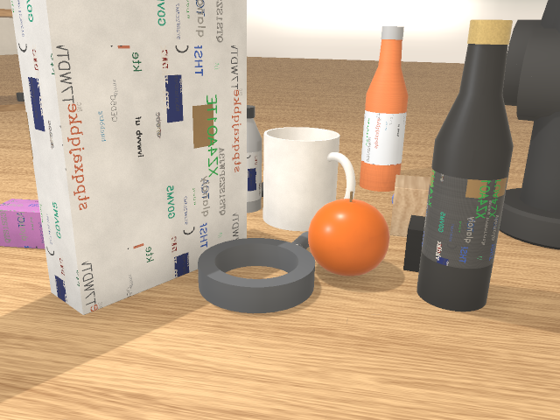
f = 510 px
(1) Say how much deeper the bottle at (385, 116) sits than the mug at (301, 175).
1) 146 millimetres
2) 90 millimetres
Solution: 1
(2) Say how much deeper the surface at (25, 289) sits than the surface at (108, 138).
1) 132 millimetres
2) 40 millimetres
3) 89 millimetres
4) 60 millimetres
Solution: 4
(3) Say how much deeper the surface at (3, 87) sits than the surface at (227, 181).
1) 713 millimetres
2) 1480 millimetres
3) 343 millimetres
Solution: 2
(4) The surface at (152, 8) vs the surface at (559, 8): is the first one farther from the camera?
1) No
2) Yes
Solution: 1
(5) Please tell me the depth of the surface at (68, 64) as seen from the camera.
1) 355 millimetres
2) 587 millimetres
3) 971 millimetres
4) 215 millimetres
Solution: 1
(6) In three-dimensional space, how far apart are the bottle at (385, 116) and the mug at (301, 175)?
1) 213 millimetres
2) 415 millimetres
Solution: 1
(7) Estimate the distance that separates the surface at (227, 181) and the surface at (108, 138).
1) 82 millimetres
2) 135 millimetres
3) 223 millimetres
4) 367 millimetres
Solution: 2
